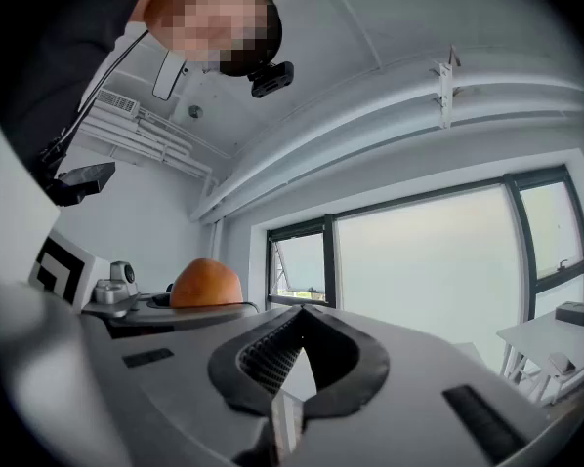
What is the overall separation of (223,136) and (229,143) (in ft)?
0.532

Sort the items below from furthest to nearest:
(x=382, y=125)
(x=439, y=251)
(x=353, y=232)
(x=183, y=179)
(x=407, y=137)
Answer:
(x=183, y=179) > (x=353, y=232) > (x=439, y=251) > (x=407, y=137) > (x=382, y=125)

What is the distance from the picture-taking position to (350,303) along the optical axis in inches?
46.72

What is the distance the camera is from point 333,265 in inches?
49.94

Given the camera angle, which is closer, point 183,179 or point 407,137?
point 407,137

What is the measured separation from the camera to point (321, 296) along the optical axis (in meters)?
1.544

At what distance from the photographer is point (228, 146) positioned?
215.9 cm

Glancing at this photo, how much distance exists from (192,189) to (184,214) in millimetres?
436

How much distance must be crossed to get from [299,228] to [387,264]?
3.115ft

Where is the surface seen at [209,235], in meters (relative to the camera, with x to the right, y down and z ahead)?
(-1.339, 0.035, 2.252)

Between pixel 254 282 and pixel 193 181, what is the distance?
1908 millimetres

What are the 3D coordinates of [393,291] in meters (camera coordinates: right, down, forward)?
(0.795, 0.465, 0.983)

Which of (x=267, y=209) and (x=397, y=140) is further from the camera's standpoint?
(x=267, y=209)

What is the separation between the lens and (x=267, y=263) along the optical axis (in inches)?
71.94

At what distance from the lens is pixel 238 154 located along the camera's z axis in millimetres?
2252

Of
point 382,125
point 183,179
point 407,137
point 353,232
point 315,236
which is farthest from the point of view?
point 183,179

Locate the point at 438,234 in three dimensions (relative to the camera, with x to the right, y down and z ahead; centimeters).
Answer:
(110.8, 1.3, 82.2)

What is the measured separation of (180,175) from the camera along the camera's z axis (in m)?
1.979

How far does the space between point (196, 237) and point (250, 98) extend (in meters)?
2.076

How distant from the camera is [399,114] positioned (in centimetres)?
54.4

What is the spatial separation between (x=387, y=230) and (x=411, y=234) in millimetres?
202

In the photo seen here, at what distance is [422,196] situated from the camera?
0.887 metres
